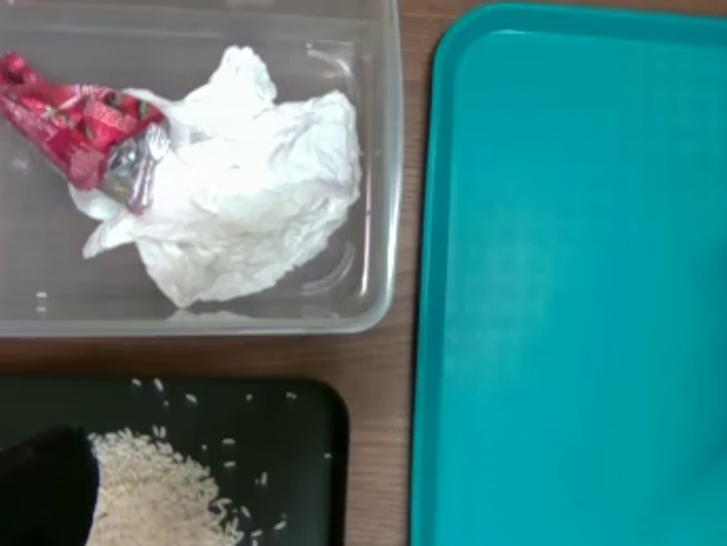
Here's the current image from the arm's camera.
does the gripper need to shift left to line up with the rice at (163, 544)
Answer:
Yes
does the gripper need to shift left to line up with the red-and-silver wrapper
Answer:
Yes
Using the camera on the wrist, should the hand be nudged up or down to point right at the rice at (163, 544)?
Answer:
Down
